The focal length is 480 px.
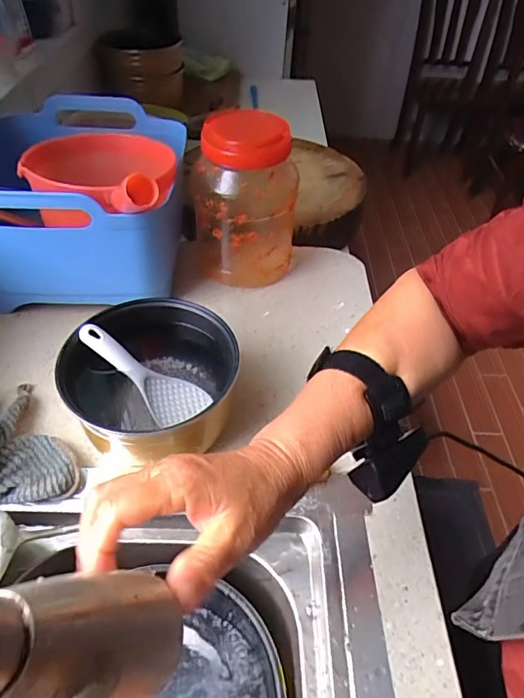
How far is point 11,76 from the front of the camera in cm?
91.6

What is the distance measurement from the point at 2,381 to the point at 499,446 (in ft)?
4.781

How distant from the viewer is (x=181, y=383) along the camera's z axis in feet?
1.779

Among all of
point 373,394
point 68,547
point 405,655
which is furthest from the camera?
point 68,547

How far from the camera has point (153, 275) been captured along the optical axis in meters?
0.647

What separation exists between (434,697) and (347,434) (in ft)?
0.815

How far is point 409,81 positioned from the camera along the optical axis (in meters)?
2.490

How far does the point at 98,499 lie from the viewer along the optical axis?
26.6 cm

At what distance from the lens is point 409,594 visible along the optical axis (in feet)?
1.481

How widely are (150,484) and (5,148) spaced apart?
2.440 ft

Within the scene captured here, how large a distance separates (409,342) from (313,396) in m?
0.084

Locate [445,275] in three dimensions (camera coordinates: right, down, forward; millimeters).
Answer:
(143, -57, 373)

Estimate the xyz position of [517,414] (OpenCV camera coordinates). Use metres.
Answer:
(0.848, 0.217, 1.600)

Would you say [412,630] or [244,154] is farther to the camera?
[244,154]

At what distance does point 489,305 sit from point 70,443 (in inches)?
17.75

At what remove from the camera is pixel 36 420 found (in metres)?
0.560

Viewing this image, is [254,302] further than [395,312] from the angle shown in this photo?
Yes

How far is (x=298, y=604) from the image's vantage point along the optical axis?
46.5 centimetres

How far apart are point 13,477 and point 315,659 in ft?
1.121

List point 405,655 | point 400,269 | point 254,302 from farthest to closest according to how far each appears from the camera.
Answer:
1. point 400,269
2. point 254,302
3. point 405,655

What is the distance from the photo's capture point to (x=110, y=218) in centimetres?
55.8

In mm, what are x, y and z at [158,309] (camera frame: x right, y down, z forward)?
(-121, -46, 564)

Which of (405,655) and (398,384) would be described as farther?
(405,655)
